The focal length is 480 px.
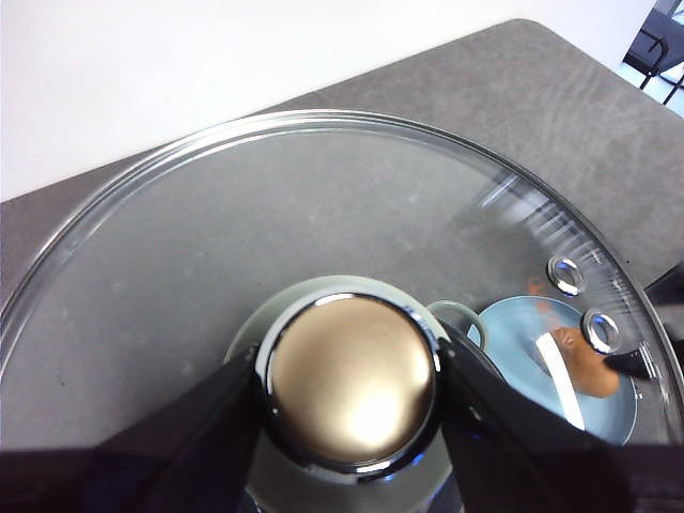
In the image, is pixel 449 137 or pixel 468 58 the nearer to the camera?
pixel 449 137

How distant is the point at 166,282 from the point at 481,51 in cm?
77.4

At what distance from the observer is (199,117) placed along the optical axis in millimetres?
746

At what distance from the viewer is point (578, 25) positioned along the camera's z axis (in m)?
1.180

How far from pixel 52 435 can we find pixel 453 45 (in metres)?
0.925

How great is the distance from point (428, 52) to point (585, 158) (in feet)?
1.200

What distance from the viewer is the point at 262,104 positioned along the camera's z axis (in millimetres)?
805

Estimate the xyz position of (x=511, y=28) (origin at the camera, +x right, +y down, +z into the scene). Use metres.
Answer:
(0.342, -0.486, 1.036)

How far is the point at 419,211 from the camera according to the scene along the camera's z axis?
0.592m

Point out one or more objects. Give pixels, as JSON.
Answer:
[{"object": "glass lid", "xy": [213, 245]}]

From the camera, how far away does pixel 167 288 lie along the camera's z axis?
1.723 ft

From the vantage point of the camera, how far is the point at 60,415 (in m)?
0.481

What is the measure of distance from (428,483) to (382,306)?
1.94 inches

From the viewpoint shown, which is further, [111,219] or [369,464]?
[111,219]

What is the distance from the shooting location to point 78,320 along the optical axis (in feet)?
1.664

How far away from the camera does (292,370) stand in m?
0.107

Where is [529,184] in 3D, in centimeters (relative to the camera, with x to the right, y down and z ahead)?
(8.2, -3.3, 22.2)

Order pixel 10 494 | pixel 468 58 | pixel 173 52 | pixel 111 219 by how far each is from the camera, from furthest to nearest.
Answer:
1. pixel 468 58
2. pixel 173 52
3. pixel 111 219
4. pixel 10 494
